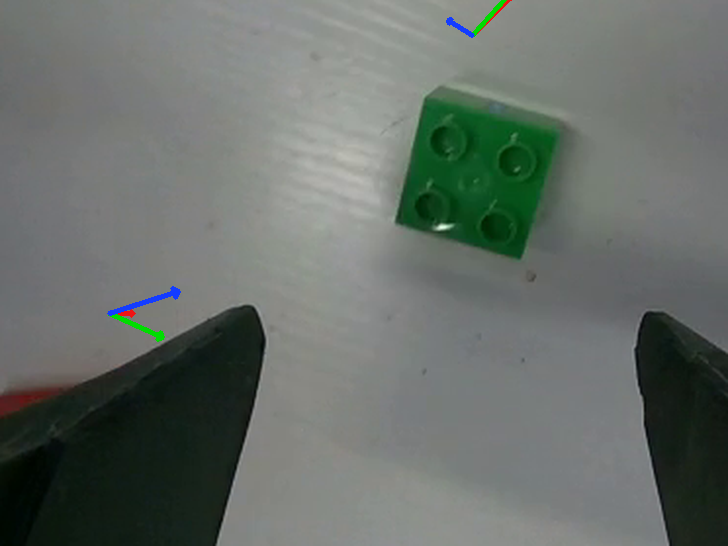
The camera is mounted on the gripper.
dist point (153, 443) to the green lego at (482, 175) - 98 mm
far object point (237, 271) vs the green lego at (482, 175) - point (237, 271)
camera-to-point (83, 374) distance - 243 mm
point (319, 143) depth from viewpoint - 198 mm
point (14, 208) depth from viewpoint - 229 mm
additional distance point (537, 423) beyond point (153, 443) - 101 mm
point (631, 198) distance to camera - 181 mm
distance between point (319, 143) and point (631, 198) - 79 mm
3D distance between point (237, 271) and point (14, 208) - 66 mm
